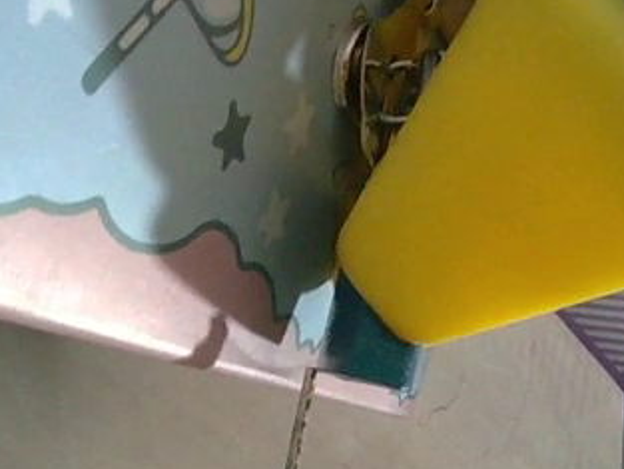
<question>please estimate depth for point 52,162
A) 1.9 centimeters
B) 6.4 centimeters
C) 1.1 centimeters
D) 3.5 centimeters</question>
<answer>B)</answer>
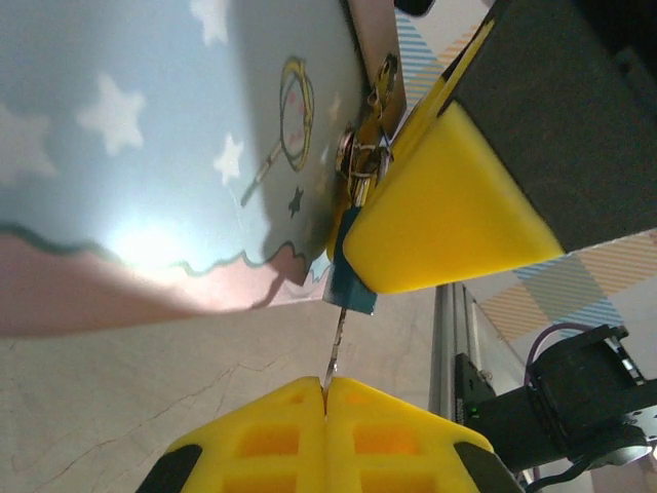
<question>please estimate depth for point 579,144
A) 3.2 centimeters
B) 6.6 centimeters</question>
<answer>B)</answer>
